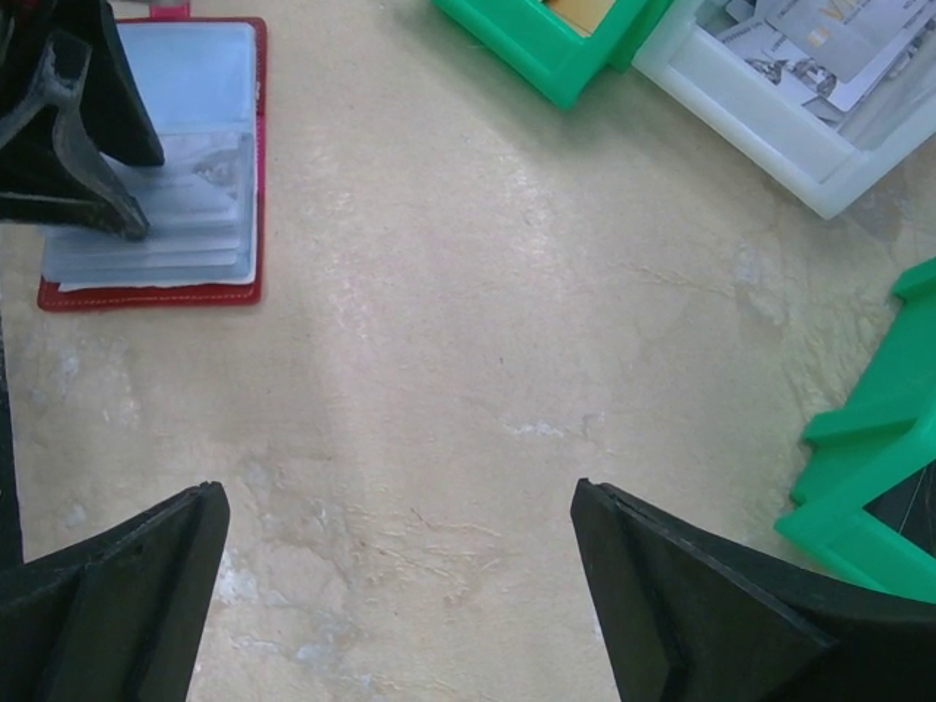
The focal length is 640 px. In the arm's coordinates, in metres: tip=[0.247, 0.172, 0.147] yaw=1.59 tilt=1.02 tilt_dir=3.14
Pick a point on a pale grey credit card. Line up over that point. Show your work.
Pale grey credit card: pixel (843, 29)
Going straight down, the gripper lands at: (394, 482)
Gap right in the image ≈ 0.232 m
Gap up in the image ≈ 0.230 m
Image right, in the arm's axes = (cos(yaw), sin(yaw)) = (cos(1.59), sin(1.59)) = (-0.019, 1.000)
Image up, in the arm's axes = (-sin(yaw), cos(yaw)) = (-1.000, -0.019)
Move = gap right × image right + gap up × image up = 0.232 × (-0.019, 1.000) + 0.230 × (-1.000, -0.019) = (-0.234, 0.228) m
New position = tip + move = (0.247, 0.172) + (-0.234, 0.228) = (0.013, 0.400) m
Distance to move = √((-0.234)² + 0.228²) = 0.327 m
Lined up to begin with (within 0.02 m)? 0.327 ≥ 0.02, so no
